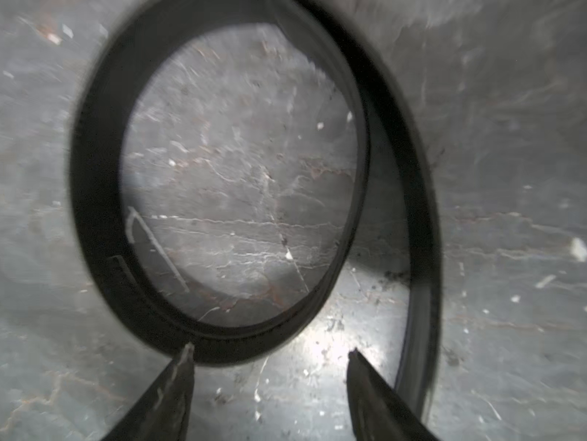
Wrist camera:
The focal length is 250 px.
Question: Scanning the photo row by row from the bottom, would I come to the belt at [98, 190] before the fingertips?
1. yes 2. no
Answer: 2. no

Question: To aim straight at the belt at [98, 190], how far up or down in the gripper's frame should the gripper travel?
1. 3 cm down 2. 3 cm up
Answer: 2. 3 cm up

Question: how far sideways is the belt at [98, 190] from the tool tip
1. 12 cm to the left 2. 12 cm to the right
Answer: 1. 12 cm to the left

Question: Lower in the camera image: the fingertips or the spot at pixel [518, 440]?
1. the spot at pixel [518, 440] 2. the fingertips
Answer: 1. the spot at pixel [518, 440]

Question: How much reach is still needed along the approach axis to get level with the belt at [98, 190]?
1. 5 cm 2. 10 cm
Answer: 2. 10 cm

